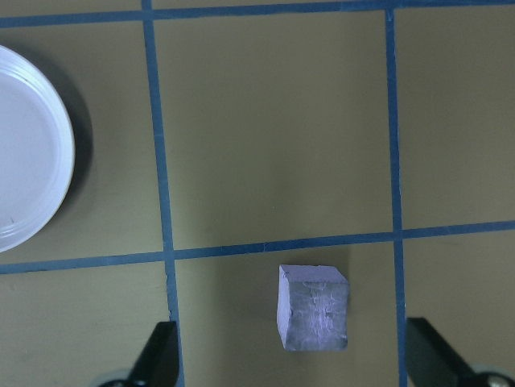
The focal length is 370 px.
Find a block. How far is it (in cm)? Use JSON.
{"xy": [314, 292], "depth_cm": 32.9}
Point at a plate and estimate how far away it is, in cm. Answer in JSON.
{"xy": [36, 133], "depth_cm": 35.9}
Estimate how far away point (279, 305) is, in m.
0.377
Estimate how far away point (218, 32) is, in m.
0.367
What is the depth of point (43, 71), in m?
0.359
